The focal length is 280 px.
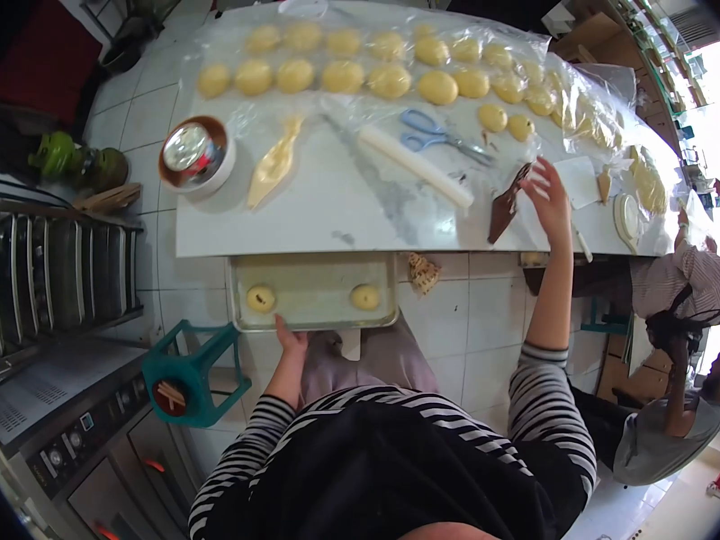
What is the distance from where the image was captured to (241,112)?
0.41 metres

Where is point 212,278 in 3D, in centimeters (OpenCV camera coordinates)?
(-68.9, 3.9, 117.1)

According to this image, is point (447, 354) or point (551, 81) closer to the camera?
point (551, 81)

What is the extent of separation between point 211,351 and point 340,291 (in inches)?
24.87

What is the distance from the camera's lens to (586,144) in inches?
19.53

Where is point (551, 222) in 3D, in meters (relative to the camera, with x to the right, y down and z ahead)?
(0.273, -0.070, 0.325)

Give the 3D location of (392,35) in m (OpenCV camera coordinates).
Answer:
(0.061, -0.464, 0.398)

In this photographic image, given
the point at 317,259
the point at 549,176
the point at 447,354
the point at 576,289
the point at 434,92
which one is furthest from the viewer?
the point at 447,354

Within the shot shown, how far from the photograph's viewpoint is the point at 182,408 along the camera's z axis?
2.299ft

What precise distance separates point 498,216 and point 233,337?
3.397 ft

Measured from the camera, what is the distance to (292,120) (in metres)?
0.39

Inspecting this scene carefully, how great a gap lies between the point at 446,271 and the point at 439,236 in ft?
2.91

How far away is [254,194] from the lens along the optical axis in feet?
1.32

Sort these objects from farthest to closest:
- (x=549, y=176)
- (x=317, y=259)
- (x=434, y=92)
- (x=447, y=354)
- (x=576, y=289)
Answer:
1. (x=447, y=354)
2. (x=576, y=289)
3. (x=317, y=259)
4. (x=434, y=92)
5. (x=549, y=176)

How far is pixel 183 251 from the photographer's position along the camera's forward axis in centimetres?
40.7

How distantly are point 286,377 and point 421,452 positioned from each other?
38.6 centimetres

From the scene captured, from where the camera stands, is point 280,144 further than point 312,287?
No

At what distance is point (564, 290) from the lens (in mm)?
321

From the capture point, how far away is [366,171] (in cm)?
44.5

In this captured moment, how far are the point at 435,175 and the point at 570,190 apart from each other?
36.0cm

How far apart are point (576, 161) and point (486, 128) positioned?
282 millimetres

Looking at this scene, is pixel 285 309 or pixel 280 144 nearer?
pixel 280 144

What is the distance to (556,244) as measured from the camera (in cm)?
32.7
